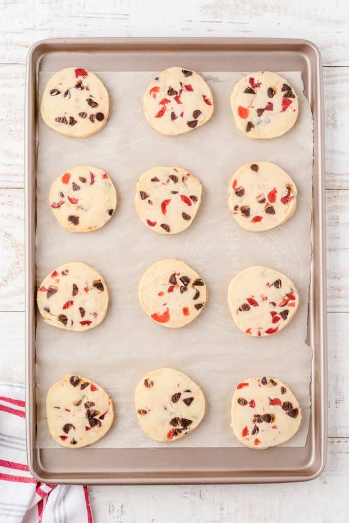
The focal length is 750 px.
[INFO] gripper opening for the unbaked shortbread cookie located at column 168, row 405: 6.8 centimeters
[INFO] the raw cookie dough round located at column 78, row 412 width, estimated: 6.4 centimeters
[INFO] breadth of the parchment paper: 26.5 centimeters
